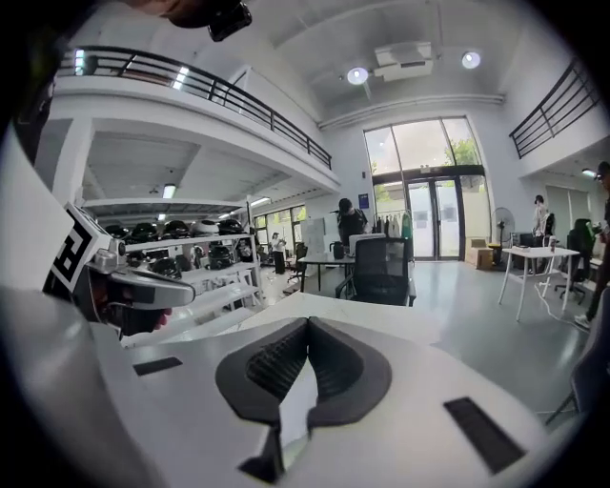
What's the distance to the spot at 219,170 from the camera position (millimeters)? Approximately 2693 millimeters.
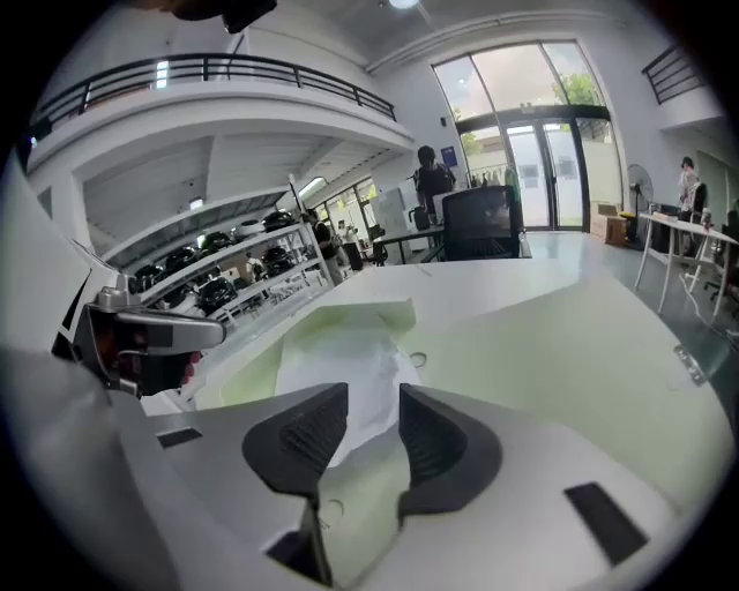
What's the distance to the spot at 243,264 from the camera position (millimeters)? Approximately 5000 millimeters.
